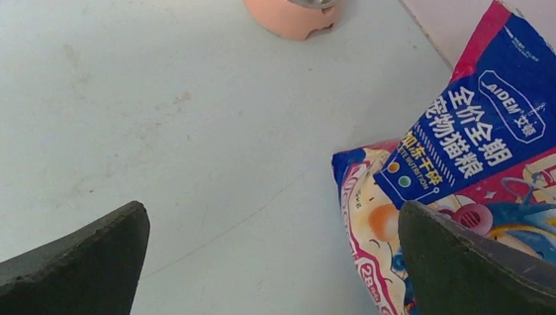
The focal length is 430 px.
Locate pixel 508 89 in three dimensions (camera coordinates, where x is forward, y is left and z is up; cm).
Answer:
(34.0, -18.3, 5.4)

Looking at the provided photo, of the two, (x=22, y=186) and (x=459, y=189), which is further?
(x=22, y=186)

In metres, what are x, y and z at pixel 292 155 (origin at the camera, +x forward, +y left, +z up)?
(0.545, -0.018, 0.003)

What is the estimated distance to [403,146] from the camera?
396 mm

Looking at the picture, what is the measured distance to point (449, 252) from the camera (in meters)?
0.105

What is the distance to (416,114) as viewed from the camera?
0.644 metres

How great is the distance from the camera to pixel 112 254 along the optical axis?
11.7cm

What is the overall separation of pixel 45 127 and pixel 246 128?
9.02 inches

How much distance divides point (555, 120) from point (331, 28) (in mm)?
405

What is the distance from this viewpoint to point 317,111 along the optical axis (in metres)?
0.586

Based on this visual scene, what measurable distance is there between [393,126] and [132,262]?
536mm

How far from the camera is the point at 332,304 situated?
0.483m

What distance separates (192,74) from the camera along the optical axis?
1.789 ft

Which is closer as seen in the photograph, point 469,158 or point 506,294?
point 506,294

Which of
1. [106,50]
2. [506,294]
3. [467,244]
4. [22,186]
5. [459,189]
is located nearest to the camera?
[506,294]

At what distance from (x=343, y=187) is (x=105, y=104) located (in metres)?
0.293

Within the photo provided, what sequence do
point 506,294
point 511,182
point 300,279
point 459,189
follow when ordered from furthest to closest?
point 300,279
point 459,189
point 511,182
point 506,294

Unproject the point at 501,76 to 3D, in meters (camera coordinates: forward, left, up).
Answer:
(0.342, -0.179, 0.065)

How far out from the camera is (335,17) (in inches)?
25.13

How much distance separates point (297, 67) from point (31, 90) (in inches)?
13.27

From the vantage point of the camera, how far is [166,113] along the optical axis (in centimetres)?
51.2

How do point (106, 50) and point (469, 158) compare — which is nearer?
point (469, 158)

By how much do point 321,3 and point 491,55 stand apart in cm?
35.7
